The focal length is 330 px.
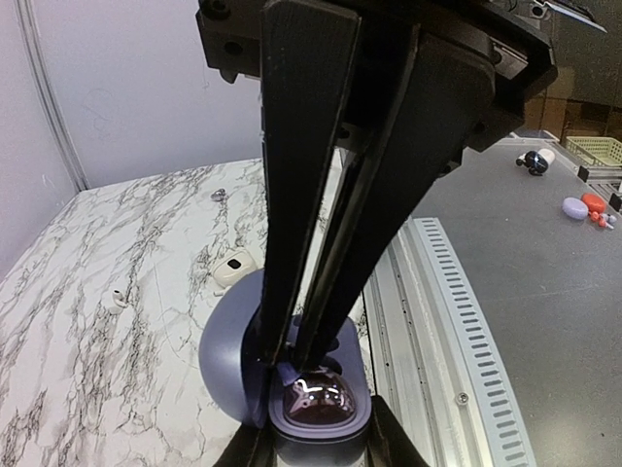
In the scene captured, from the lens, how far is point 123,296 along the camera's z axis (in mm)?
394

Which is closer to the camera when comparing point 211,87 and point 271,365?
point 271,365

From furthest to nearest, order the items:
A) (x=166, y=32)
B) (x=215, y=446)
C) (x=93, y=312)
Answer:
(x=166, y=32) → (x=93, y=312) → (x=215, y=446)

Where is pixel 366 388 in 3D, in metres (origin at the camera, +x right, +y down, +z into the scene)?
(0.013, 0.040, 0.082)

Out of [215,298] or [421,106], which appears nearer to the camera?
[421,106]

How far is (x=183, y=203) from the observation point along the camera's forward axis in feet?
1.89

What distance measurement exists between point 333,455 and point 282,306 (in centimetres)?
3.7

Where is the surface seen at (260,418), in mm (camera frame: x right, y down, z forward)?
(-13, 42, 69)

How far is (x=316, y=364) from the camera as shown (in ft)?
0.25

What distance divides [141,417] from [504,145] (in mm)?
826

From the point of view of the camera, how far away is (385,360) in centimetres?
29.5

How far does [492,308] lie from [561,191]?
35.2 centimetres

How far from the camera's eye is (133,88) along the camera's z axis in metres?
0.63

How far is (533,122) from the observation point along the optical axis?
2.27m

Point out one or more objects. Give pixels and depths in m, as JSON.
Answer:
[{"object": "marble bench", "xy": [146, 224], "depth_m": 0.536}]

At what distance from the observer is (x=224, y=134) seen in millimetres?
714

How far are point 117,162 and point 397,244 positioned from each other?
0.74m

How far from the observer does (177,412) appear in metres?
0.26
